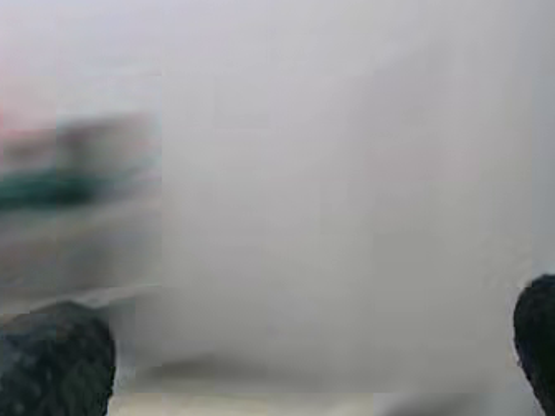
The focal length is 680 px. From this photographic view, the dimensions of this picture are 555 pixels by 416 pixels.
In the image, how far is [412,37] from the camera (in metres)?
0.785

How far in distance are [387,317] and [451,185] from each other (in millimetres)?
170

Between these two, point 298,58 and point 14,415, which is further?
point 298,58

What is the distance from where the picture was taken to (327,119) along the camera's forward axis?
815mm

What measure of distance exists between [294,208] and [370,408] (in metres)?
0.267

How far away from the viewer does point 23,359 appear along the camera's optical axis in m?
0.074

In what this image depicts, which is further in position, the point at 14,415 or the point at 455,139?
the point at 455,139

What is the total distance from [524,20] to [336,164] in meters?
0.262

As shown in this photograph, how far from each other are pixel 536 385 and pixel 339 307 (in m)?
0.735

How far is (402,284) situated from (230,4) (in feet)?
1.319

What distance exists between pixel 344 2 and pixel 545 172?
0.301 metres

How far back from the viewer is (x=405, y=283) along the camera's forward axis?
774mm

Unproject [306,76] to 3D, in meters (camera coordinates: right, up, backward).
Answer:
(0.035, 0.157, -0.822)

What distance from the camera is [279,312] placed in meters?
0.877

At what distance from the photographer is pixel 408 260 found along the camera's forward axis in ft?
2.539

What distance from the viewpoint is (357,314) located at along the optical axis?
807 mm

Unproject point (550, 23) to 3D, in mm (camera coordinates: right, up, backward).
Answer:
(301, 202, -753)

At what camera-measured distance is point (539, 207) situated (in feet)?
2.420

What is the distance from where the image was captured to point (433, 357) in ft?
2.484

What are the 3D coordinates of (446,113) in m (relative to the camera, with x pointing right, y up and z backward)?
(0.193, 0.107, -0.774)
